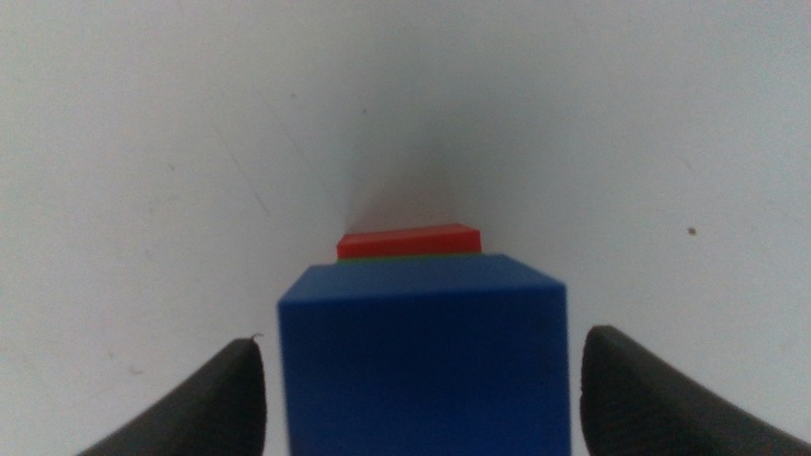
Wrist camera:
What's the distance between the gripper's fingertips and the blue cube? 0.003 metres away.
